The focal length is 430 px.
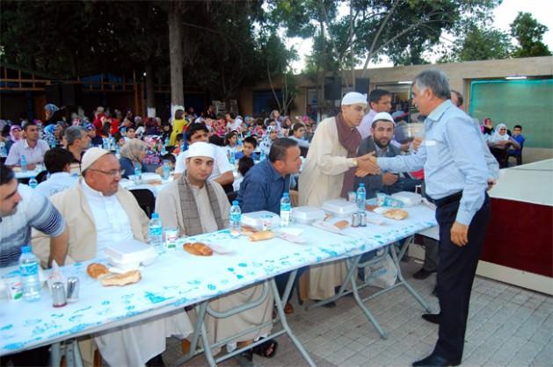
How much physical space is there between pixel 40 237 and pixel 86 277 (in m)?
0.56

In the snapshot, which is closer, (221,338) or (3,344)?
(3,344)

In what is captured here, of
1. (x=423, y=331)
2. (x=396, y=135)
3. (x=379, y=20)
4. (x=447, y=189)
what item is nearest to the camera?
(x=447, y=189)

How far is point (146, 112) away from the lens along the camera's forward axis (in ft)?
75.2

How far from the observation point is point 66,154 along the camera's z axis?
389 cm

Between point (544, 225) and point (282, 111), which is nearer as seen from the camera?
point (544, 225)

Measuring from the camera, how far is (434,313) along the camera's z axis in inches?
131

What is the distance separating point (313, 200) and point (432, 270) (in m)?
1.47

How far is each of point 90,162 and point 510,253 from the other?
3.56 metres

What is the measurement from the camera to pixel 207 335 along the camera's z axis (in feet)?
8.38

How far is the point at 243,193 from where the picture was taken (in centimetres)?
335

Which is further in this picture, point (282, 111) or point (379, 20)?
point (282, 111)

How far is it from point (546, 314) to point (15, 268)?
3.72 meters

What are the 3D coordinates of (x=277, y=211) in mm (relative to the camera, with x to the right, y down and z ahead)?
(7, 218, 3354)

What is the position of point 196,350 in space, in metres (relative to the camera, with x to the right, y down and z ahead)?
(-0.47, 0.99, 2.52)

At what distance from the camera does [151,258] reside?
7.29ft

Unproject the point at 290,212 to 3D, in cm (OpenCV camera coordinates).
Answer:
(10, 21, 310)

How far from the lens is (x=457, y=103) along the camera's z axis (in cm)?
479

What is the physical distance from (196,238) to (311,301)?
1386 mm

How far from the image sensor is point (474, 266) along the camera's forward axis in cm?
248

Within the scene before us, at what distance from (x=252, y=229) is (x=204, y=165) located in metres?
0.55

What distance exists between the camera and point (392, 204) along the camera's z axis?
143 inches

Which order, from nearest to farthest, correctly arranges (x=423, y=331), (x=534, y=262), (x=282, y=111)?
(x=423, y=331), (x=534, y=262), (x=282, y=111)
